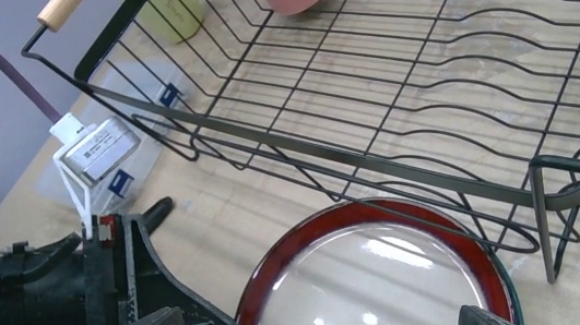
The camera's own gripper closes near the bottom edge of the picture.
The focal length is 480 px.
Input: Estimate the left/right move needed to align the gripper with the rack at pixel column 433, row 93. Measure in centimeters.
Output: Right 10.6cm.
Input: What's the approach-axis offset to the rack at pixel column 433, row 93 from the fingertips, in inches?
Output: 11.8in.
